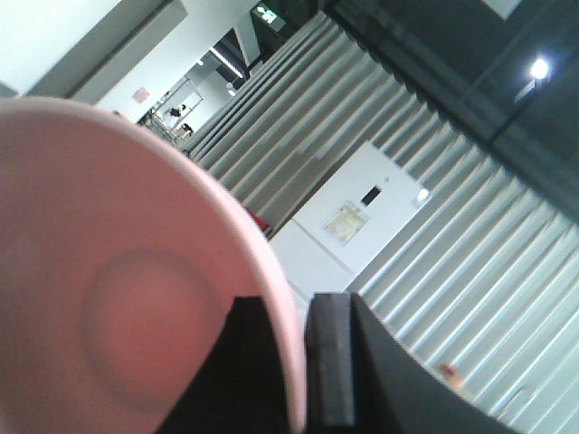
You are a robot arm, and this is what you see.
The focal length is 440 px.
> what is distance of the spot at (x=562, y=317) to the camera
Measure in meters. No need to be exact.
3.30
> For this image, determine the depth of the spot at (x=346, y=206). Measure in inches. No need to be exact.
115
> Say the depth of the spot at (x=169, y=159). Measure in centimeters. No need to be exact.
10
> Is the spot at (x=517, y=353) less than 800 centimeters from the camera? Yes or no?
Yes
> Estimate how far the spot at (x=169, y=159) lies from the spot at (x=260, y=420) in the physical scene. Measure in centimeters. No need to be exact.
6
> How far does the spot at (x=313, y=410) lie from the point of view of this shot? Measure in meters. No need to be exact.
0.08
